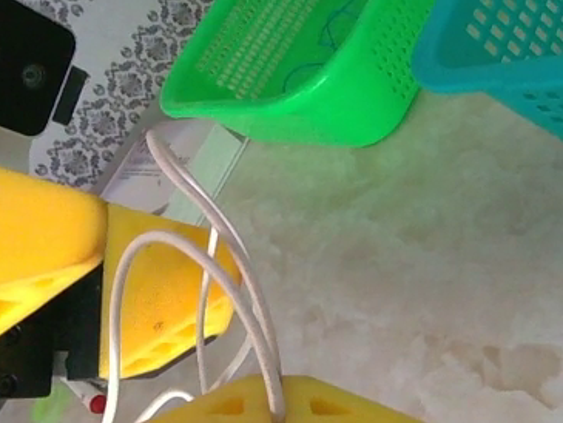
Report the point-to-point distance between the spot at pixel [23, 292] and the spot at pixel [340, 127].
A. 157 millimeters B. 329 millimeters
B. 329 millimeters
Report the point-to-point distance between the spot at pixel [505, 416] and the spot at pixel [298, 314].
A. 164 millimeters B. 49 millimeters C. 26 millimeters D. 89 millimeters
A. 164 millimeters
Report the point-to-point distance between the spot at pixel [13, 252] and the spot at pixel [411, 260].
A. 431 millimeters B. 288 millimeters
B. 288 millimeters
